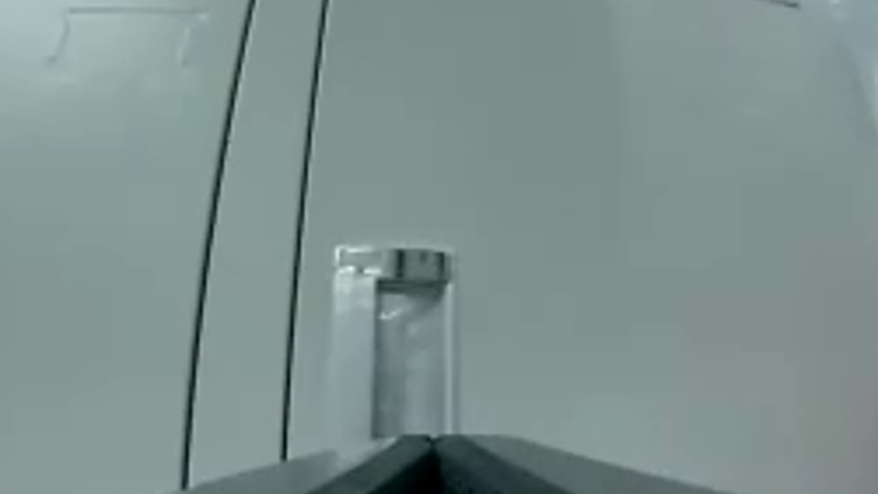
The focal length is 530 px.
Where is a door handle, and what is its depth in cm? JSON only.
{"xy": [397, 334], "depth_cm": 17.2}
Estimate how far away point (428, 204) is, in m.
0.191
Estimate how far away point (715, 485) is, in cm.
16.1
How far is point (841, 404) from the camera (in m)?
0.176
